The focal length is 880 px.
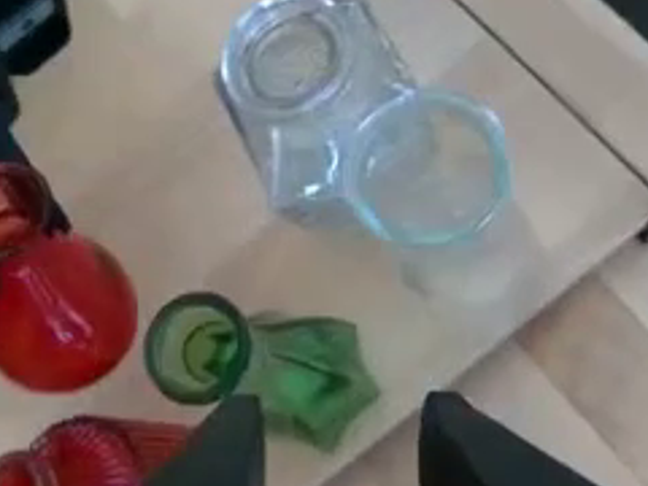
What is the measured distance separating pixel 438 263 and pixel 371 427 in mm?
78

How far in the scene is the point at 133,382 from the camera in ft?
1.354

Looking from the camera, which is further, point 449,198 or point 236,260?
point 236,260

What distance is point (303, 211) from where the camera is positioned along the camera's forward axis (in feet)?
1.065

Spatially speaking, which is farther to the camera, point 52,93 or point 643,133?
point 52,93

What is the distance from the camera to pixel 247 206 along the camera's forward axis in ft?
1.380

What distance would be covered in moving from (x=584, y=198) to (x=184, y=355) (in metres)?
0.195

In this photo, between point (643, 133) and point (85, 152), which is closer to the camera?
point (643, 133)

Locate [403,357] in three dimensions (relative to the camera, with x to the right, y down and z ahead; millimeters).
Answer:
(33, 50, 382)

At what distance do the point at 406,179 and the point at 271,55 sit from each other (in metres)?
0.071

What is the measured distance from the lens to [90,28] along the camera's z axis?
0.526m

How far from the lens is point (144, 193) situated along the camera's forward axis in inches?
17.26

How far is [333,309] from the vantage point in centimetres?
39.6

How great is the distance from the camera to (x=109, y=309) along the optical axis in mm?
307

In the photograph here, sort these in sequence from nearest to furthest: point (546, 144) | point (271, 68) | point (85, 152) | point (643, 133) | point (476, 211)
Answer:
1. point (476, 211)
2. point (271, 68)
3. point (546, 144)
4. point (643, 133)
5. point (85, 152)

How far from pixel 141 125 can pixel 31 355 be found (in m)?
0.228

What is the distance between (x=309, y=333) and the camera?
1.204 ft

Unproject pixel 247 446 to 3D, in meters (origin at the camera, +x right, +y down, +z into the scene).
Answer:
(-0.008, 0.021, 0.088)

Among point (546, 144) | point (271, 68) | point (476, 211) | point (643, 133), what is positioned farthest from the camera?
point (643, 133)

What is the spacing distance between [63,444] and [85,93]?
0.273 meters

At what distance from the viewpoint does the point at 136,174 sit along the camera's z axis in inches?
17.43

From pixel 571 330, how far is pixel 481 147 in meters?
0.182

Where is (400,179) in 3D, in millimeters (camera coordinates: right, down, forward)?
(22, -18, 261)
